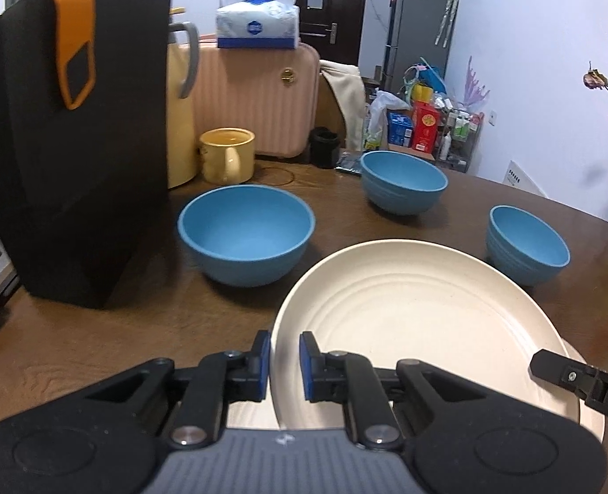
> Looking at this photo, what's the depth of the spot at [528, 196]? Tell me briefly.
The spot at [528, 196] sits 71.3 centimetres from the camera.
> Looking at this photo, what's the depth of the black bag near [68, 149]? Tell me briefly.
The black bag near [68, 149] sits 23.4 centimetres from the camera.
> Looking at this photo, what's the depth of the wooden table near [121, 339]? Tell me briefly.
The wooden table near [121, 339] sits 29.8 centimetres from the camera.
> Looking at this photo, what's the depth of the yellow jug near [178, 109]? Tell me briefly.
The yellow jug near [178, 109] sits 46.9 centimetres from the camera.
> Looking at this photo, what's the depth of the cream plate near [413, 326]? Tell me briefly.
The cream plate near [413, 326] sits 20.0 centimetres from the camera.
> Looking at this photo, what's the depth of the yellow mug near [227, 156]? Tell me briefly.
The yellow mug near [227, 156] sits 50.9 centimetres from the camera.
